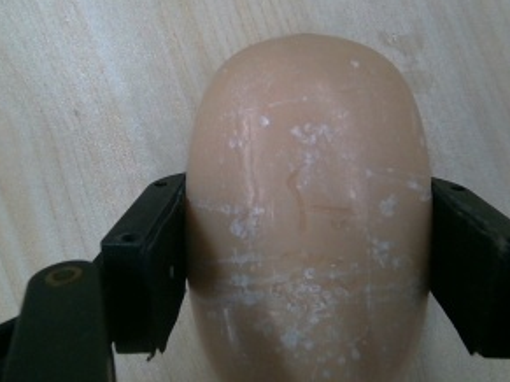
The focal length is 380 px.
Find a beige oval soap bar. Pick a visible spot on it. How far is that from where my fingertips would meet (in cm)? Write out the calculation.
Where the fingertips would meet: at (295, 193), depth ≈ 11.2 cm
Beige oval soap bar: at (309, 193), depth ≈ 7.0 cm
Ahead = object depth - fingertip depth = 7.0 - 11.2 = -4.2 cm
Right of the fingertips ≈ -0.1 cm
Down from the fingertips ≈ -0.2 cm
Total distance = sqrt(ahead^2 + right^2 + down^2) = sqrt((-4.2)^2 + (-0.1)^2 + (-0.2)^2) = 4.2 cm
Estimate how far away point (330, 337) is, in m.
0.069
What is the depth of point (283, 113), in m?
0.072
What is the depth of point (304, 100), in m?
0.072
